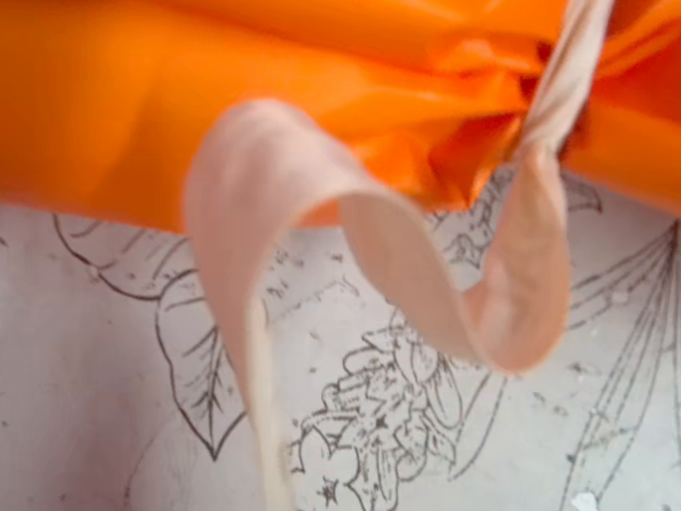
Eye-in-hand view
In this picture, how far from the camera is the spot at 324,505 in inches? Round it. 6
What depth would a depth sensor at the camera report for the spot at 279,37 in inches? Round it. 4
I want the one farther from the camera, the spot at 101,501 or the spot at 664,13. spot at 101,501
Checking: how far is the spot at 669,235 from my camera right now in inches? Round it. 6
